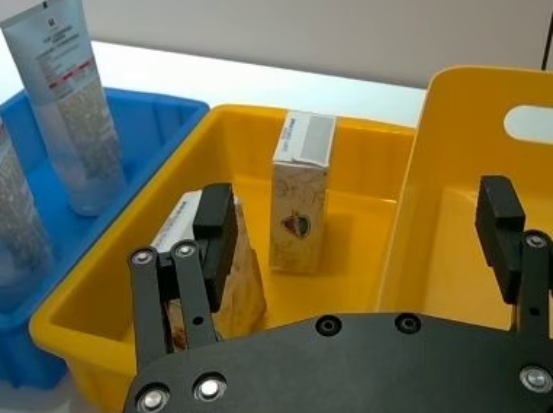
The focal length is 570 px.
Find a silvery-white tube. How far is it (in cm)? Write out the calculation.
Pixel: (47, 38)
Endpoints: (35, 118), (104, 95)
Apparent size = sqrt((104 - 35)**2 + (118 - 95)**2) = 73 px
Physical size ~ 5.0 cm
Distance from the camera = focal length * physical size / apparent size = 570 * 5.0 / 73 = 39.0 cm
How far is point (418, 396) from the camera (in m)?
0.10
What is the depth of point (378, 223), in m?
0.46
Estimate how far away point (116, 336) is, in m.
0.36
